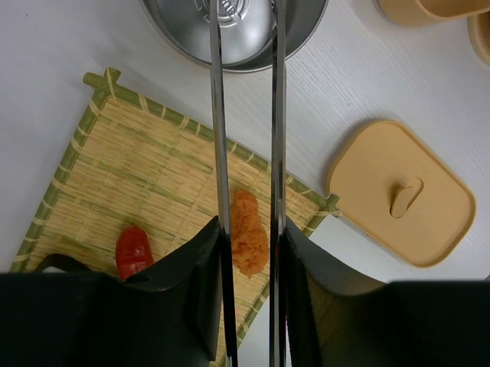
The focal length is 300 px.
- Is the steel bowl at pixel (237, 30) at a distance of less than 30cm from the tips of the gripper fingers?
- yes
